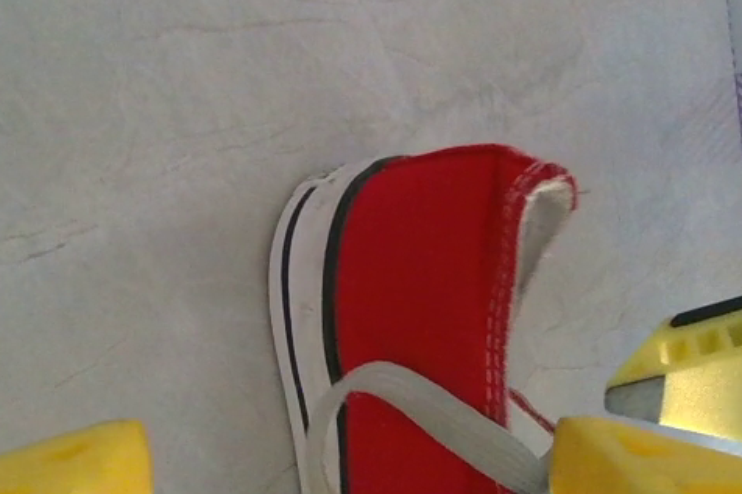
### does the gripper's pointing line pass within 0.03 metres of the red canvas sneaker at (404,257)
yes

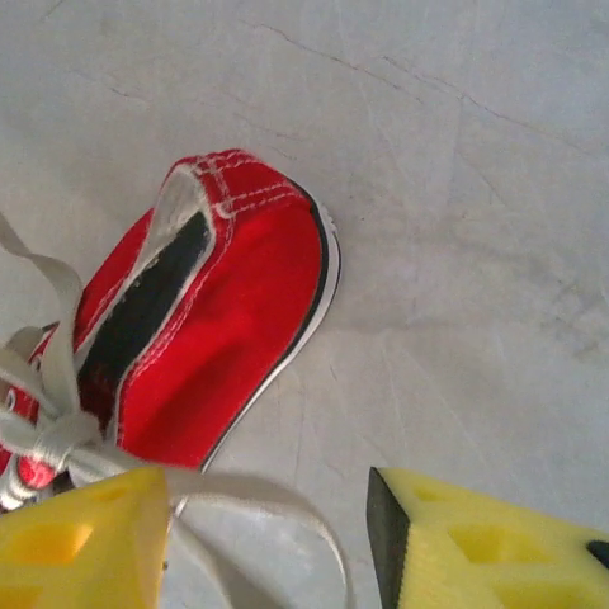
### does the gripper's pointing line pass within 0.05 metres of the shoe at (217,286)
yes

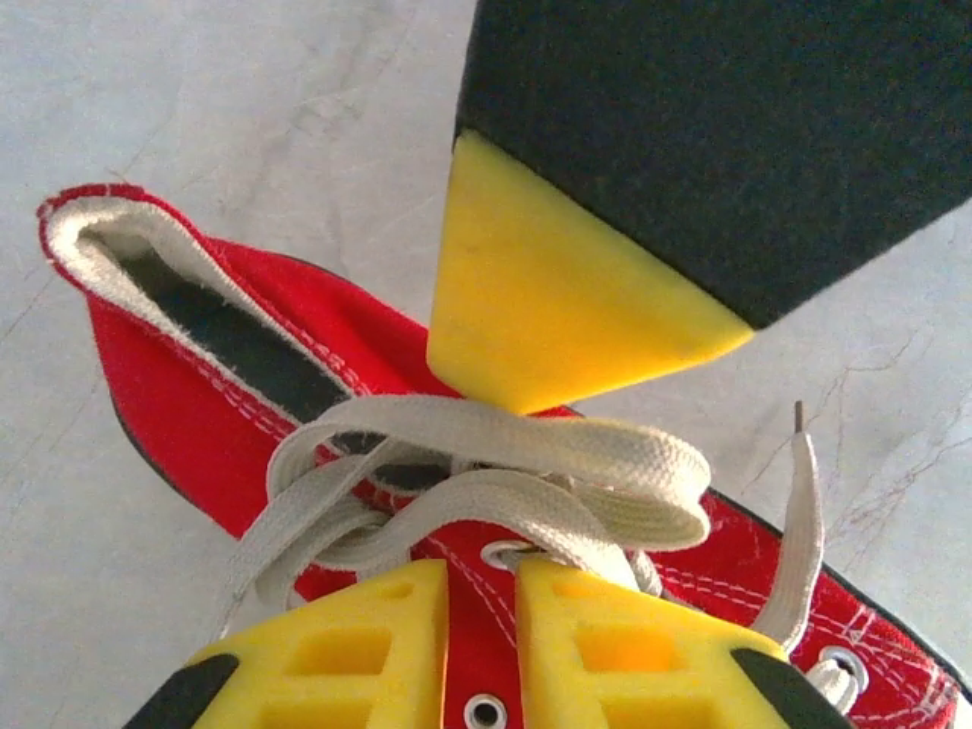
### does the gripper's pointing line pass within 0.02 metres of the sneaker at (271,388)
no

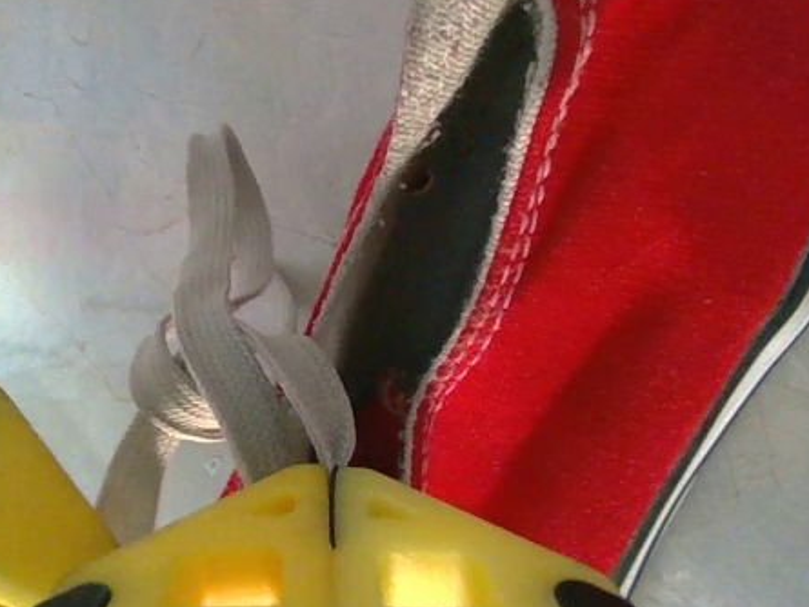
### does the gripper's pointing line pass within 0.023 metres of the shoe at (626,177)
no

